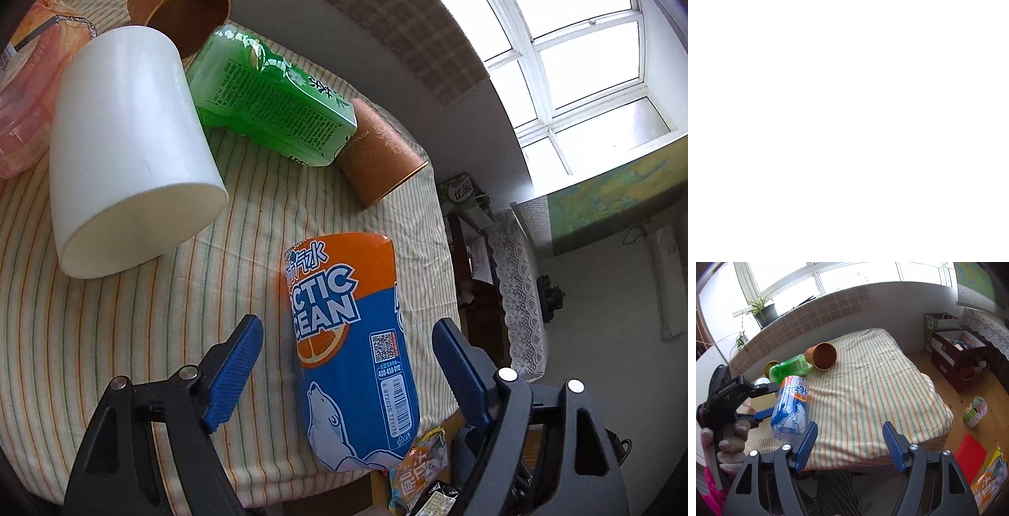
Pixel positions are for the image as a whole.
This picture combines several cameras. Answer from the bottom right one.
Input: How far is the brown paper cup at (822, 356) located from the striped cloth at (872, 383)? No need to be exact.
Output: 18 cm
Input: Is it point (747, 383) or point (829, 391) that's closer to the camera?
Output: Point (747, 383)
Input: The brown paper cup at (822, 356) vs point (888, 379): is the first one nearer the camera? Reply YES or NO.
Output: NO
